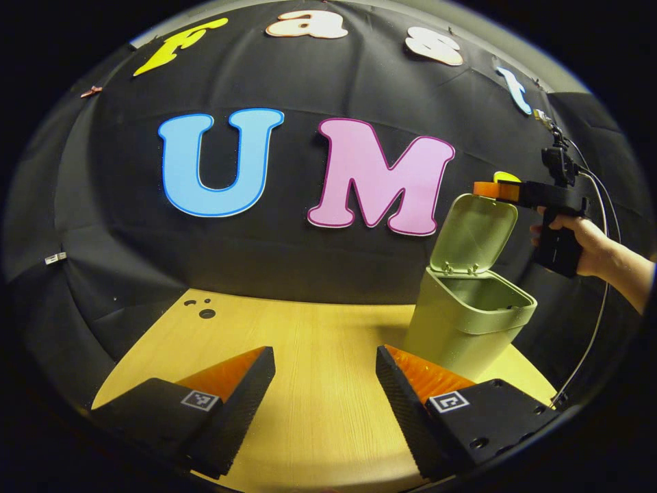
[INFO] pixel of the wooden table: (308, 418)
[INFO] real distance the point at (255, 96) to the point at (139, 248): 57.1cm
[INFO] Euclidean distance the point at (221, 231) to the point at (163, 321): 34.7cm
